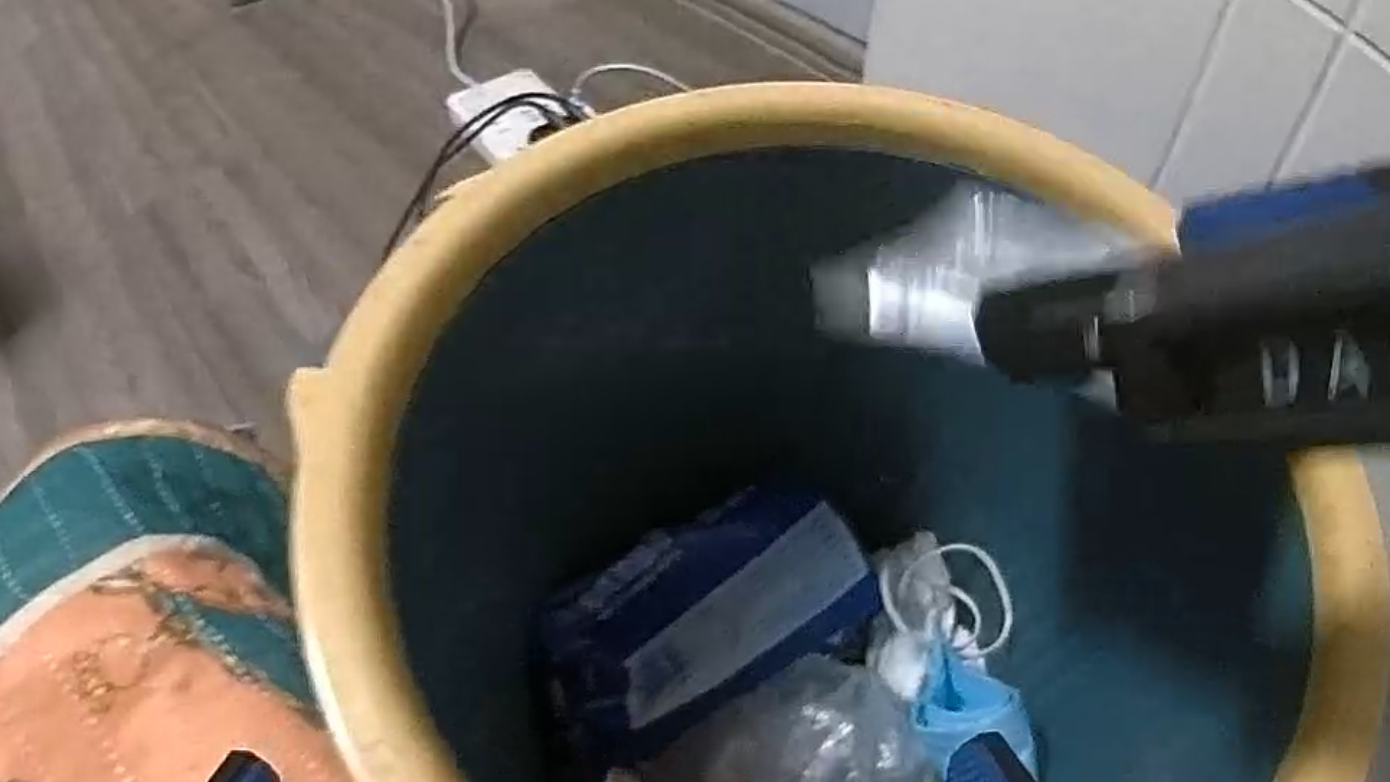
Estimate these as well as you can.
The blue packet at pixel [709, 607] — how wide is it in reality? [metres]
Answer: About 0.071 metres.
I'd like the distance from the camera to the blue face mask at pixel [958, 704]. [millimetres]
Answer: About 296 millimetres.
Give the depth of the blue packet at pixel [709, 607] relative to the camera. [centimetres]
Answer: About 34.2 centimetres.
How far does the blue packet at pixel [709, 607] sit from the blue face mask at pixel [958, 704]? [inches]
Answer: About 4.1 inches.
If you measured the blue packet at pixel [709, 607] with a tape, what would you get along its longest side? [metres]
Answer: About 0.136 metres.
